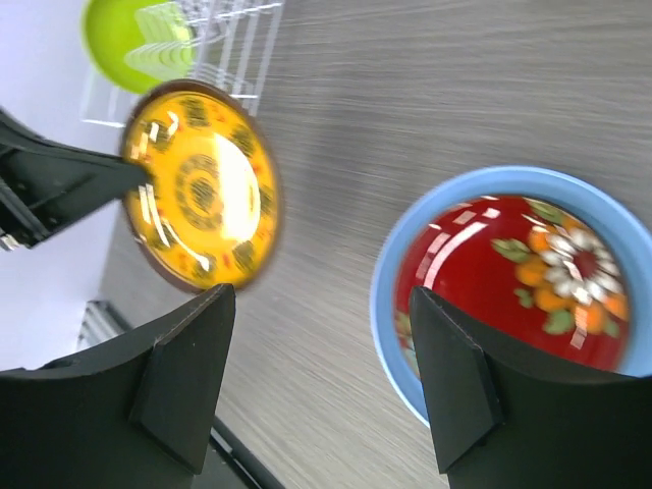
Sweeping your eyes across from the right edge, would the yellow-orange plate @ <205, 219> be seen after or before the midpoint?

After

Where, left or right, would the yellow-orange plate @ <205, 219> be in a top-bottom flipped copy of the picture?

Left

